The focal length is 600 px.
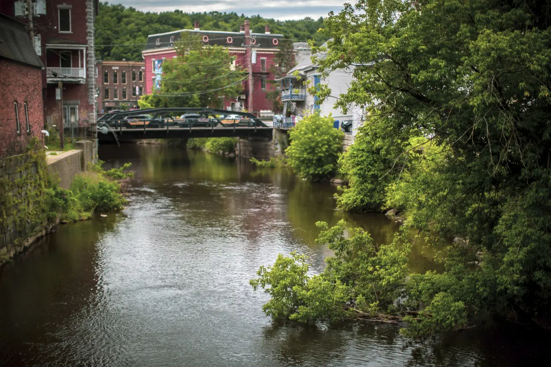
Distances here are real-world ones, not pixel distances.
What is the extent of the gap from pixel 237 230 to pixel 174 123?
26.3 meters

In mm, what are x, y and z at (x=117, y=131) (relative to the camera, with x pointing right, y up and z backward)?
(-12035, 3932, -45375)

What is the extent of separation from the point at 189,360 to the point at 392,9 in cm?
900

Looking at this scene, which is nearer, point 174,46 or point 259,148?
point 259,148

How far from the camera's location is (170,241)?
22125 millimetres

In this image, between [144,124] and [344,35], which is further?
[144,124]

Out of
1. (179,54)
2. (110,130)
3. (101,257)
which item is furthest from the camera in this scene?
(179,54)

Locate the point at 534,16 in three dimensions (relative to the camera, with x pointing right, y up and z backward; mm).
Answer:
(5466, 3529, -12594)

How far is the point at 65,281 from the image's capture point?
1748cm

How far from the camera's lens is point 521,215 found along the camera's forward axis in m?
12.2

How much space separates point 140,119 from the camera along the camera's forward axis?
5316 cm

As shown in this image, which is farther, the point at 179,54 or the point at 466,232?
the point at 179,54

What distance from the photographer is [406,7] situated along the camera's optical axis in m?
13.8

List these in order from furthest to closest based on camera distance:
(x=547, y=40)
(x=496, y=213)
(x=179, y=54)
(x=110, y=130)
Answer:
1. (x=179, y=54)
2. (x=110, y=130)
3. (x=496, y=213)
4. (x=547, y=40)

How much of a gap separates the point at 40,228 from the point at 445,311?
1564cm

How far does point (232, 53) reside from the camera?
251 feet

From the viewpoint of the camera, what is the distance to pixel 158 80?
7369cm

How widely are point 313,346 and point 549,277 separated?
5082mm

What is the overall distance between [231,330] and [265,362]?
70.1 inches

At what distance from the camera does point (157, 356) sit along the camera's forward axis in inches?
493

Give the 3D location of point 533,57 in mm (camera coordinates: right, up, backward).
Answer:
(4937, 2402, -11414)

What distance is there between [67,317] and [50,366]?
2.64m

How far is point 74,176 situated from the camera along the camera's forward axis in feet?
91.9
